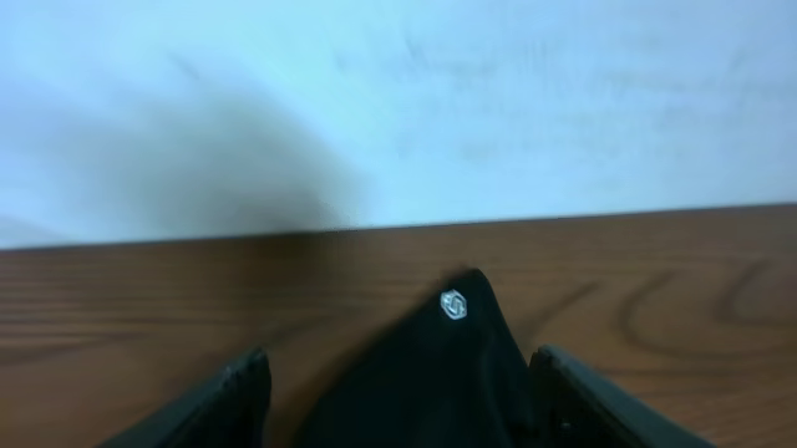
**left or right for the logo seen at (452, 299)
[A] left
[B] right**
[B]

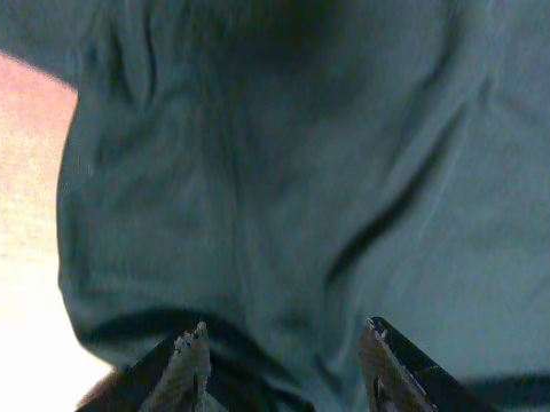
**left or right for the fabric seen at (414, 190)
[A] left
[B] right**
[B]

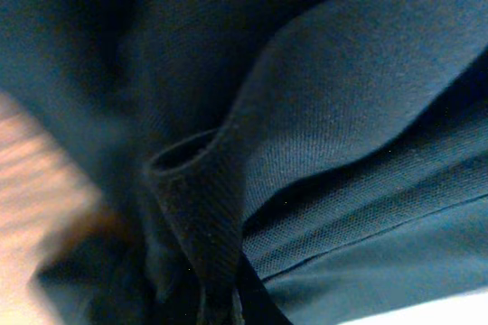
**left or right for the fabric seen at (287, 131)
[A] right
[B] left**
[A]

